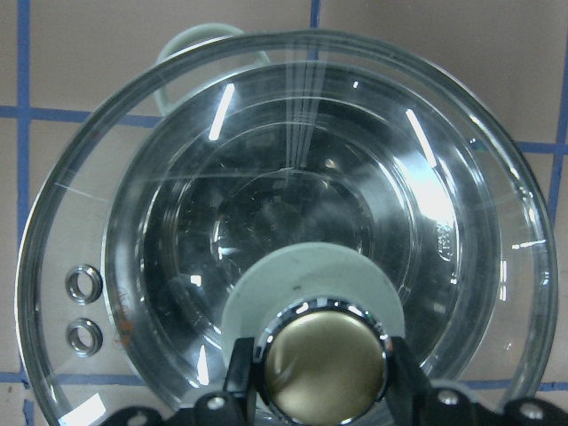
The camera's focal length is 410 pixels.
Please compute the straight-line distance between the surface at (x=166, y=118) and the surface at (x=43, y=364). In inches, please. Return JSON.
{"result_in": 5}

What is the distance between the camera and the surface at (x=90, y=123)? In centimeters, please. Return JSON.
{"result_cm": 19}

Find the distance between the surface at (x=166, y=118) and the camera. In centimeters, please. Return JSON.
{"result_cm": 22}

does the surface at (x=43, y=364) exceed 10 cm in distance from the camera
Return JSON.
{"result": true}

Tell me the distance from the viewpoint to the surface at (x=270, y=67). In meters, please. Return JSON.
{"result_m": 0.22}

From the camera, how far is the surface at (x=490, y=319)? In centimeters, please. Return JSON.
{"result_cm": 24}

